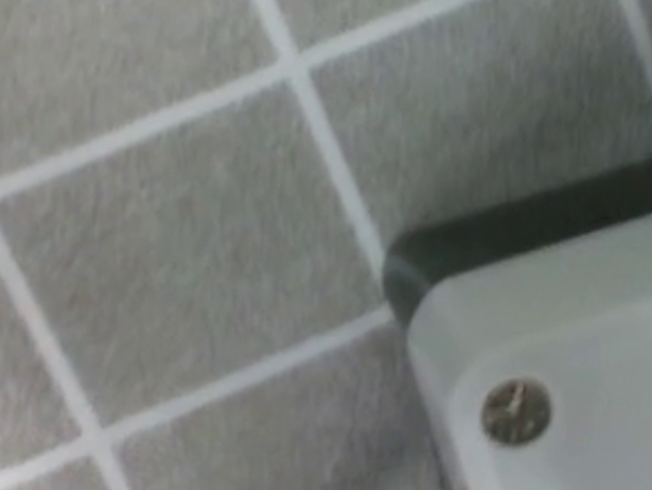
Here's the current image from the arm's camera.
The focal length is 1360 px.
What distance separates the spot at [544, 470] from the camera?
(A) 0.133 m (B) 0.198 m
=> A
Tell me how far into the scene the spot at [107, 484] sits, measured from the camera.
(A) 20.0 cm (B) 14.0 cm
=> A
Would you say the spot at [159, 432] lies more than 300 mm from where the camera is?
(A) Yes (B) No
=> B
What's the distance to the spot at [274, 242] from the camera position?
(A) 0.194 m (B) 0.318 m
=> A
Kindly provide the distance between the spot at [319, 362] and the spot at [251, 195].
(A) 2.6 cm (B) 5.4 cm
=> A
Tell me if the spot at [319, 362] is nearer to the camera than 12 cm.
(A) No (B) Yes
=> A
